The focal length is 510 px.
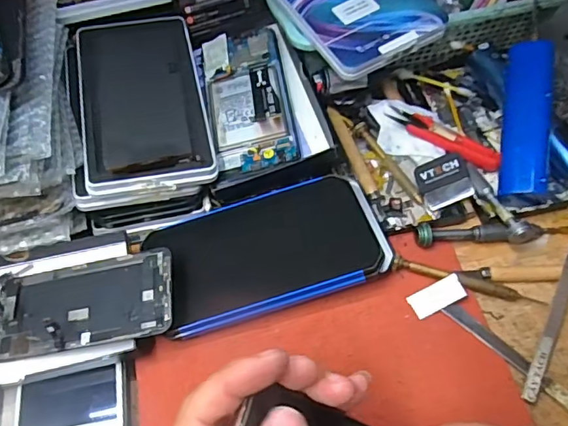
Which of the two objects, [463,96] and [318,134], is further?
[463,96]

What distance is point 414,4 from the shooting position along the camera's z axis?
433 millimetres

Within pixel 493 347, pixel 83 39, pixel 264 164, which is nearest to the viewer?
pixel 493 347

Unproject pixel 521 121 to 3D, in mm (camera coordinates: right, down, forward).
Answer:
(184, -71, 417)

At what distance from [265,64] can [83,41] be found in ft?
0.53

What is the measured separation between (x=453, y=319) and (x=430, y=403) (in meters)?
0.06

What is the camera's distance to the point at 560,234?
1.348ft

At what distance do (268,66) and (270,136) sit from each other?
0.07 m

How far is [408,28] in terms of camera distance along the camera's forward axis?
1.391 ft

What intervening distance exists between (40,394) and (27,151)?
0.17m

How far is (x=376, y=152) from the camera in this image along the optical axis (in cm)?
45.6

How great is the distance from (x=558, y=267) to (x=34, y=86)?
399mm

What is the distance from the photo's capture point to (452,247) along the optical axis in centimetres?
41.0

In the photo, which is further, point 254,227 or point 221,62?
point 221,62

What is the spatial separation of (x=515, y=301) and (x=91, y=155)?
333 millimetres

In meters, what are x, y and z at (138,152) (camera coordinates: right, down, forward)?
(-0.113, -0.047, 0.391)

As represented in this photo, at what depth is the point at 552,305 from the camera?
14.73 inches

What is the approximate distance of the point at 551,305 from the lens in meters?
0.37

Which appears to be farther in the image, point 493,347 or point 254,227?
point 254,227

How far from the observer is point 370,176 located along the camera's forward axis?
43.9cm

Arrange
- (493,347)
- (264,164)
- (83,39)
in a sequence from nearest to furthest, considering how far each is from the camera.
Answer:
1. (493,347)
2. (264,164)
3. (83,39)

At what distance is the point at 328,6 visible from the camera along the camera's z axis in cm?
43.4

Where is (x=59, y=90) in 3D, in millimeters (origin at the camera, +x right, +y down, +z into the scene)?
(-185, -101, 415)
